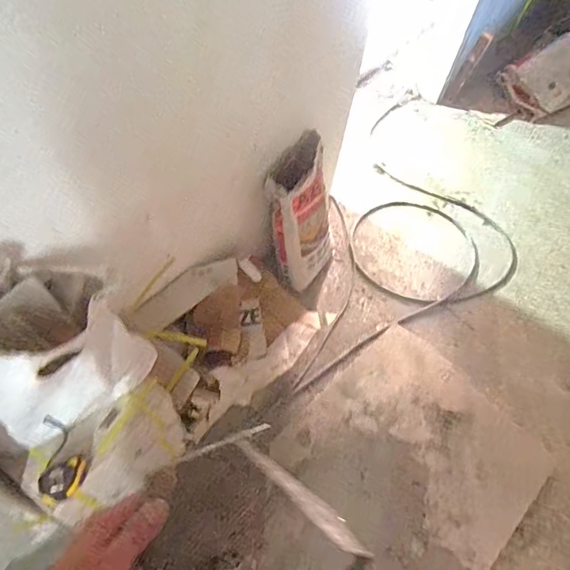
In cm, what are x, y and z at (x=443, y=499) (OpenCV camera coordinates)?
(48.1, 65.1, 135.1)

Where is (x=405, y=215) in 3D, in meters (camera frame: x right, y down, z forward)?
(0.558, -0.322, 2.064)

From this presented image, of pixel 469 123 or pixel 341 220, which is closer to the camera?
pixel 341 220

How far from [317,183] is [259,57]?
40.6 centimetres

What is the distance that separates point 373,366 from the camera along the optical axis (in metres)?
1.590

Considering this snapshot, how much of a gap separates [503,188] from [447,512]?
1.602 metres

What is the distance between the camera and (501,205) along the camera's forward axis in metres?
2.168

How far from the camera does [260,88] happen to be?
1298mm

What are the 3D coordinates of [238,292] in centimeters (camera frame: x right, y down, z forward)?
(-15.1, 2.6, 145.1)

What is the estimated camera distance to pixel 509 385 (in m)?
1.629

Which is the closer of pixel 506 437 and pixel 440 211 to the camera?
pixel 506 437

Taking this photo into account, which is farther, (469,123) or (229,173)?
(469,123)

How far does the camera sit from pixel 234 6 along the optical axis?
3.494 feet

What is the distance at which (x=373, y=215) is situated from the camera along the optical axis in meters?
2.044

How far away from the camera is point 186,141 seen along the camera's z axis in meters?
1.143

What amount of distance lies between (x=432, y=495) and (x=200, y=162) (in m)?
1.204

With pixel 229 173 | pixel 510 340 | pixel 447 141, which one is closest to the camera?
pixel 229 173

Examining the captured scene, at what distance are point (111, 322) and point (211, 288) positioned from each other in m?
0.559

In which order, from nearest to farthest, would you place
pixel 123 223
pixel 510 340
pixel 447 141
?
1. pixel 123 223
2. pixel 510 340
3. pixel 447 141

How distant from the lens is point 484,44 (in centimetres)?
231.1

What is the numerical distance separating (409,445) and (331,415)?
0.869ft

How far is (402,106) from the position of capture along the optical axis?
2582 mm

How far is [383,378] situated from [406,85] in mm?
1902
